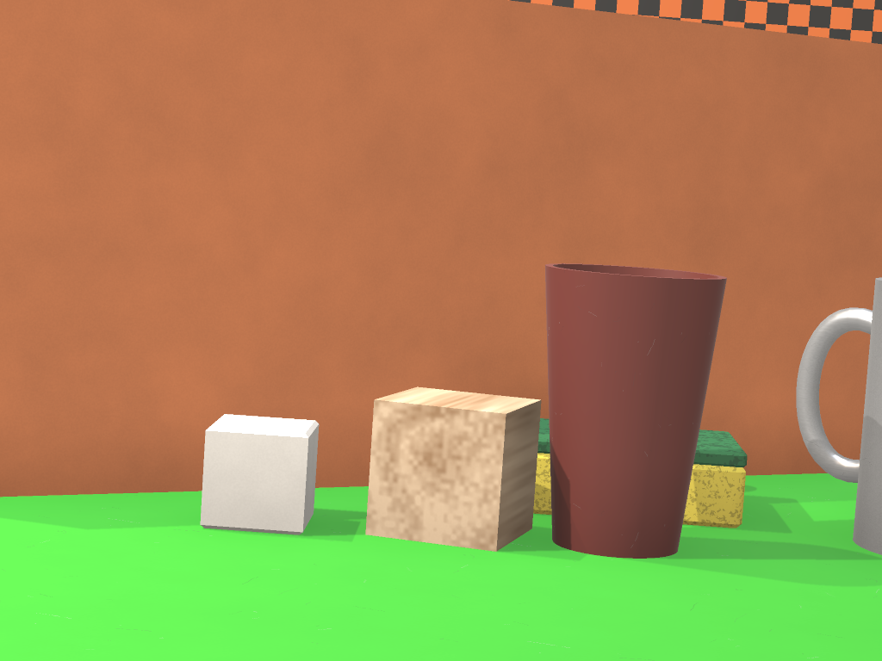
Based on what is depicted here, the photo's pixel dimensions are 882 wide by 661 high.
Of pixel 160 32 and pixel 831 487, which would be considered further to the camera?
pixel 831 487

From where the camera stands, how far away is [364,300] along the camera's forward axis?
2.706 ft

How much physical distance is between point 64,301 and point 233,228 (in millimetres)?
79

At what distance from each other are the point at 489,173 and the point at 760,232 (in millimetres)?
158

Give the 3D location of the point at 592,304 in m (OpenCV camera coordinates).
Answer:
(0.057, -0.010, 0.703)

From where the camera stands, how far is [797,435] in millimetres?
952

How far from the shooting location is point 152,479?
2.579 feet

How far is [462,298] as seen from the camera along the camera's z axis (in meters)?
0.85

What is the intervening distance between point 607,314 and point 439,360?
0.16m

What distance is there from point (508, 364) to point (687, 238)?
4.49 inches

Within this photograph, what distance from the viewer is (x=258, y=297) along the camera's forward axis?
80.0 cm

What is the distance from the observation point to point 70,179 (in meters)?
0.76

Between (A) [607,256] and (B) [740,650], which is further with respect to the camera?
(A) [607,256]

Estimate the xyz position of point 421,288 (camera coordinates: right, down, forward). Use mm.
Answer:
(-9, -19, 838)

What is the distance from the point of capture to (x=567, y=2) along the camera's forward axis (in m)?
3.29

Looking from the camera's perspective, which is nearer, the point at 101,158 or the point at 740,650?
the point at 740,650

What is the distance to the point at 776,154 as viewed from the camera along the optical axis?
926 millimetres
